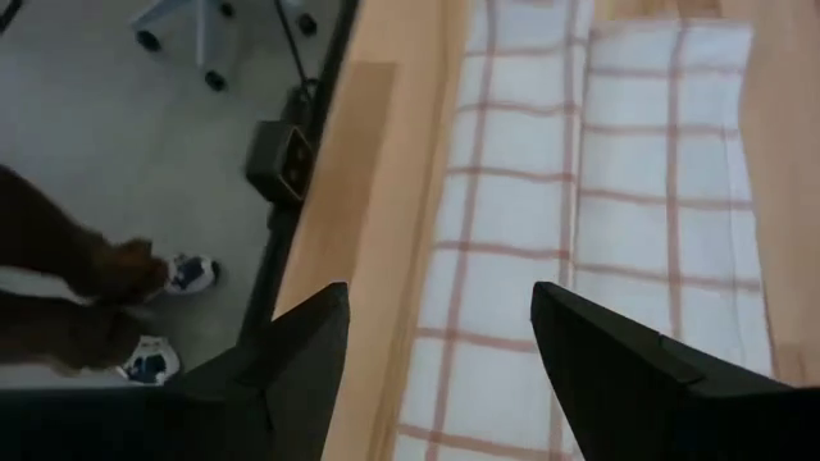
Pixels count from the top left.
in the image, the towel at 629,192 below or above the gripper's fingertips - Above
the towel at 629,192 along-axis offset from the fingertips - 19.2 cm
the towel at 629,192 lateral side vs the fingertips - Right
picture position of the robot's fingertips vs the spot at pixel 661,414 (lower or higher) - Higher
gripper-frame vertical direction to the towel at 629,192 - Down
